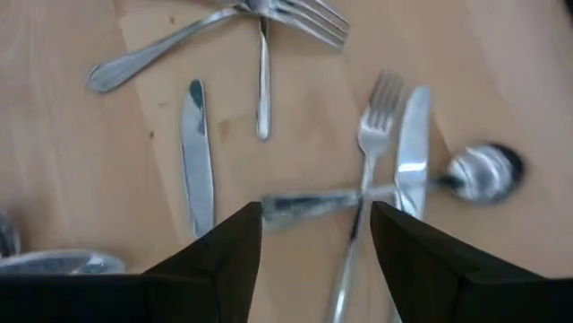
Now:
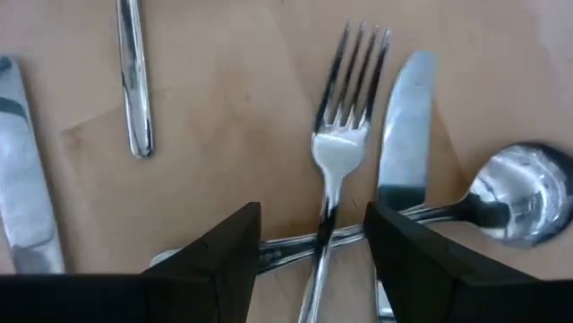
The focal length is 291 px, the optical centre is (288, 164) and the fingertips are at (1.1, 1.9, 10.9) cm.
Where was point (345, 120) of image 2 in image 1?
[377, 123]
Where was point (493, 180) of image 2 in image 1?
[466, 163]
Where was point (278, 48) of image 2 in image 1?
[342, 83]
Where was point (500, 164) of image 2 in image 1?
[471, 154]
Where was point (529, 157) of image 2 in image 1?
[490, 152]
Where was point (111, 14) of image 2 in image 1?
[253, 67]
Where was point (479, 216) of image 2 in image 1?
[457, 184]
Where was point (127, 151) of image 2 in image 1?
[254, 136]
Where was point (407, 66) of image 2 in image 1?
[414, 95]
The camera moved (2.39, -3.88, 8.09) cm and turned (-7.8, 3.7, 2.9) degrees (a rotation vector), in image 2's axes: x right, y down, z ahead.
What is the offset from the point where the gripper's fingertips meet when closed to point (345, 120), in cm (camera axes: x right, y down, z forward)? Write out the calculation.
In image 1: (377, 123)
Lens distortion: small
With the camera's turn undone = (377, 123) rotated by (7.8, -3.7, -2.9) degrees = (356, 79)
Disparity in y = 79 - 120 = -41 px
Pixels from centre = 79 - 164 = -85 px
Depth = (focal length * move down - pixels from centre * move ahead) / disparity = (291 * (-3.88) - (-85) * 8.09) / (-41) = (-1129.08 - (-687.65)) / (-41) = -441.43 / (-41) = 10.8 cm
Right of the camera = (x - centre x) * depth / focal length = (345 - 288) * 10.8 / 291 = 2.1 cm
Down from the camera = (y - centre y) * depth / focal length = (120 - 164) * 10.8 / 291 = -1.6 cm
Offset = (right, down, depth) - fingertips = (2.1, -1.6, 10.8) - (1.1, 1.9, 10.9) = (1.0, -3.5, -0.1) cm
Between the fingers? no
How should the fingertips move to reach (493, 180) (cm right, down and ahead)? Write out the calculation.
In image 1: (466, 163)
Lens distortion: small
With the camera's turn undone = (466, 163) rotated by (7.8, -3.7, -2.9) degrees = (442, 116)
Disparity in y = 116 - 180 = -64 px
Pixels from centre = 116 - 164 = -48 px
Depth = (focal length * move down - pixels from centre * move ahead) / disparity = (291 * (-3.88) - (-48) * 8.09) / (-64) = (-1129.08 - (-388.32)) / (-64) = -740.76 / (-64) = 11.6 cm
Right of the camera = (x - centre x) * depth / focal length = (493 - 288) * 11.6 / 291 = 8.2 cm
Down from the camera = (y - centre y) * depth / focal length = (180 - 164) * 11.6 / 291 = 0.6 cm
Offset = (right, down, depth) - fingertips = (8.2, 0.6, 11.6) - (1.1, 1.9, 10.9) = (7.1, -1.3, 0.7) cm
Between the fingers? no
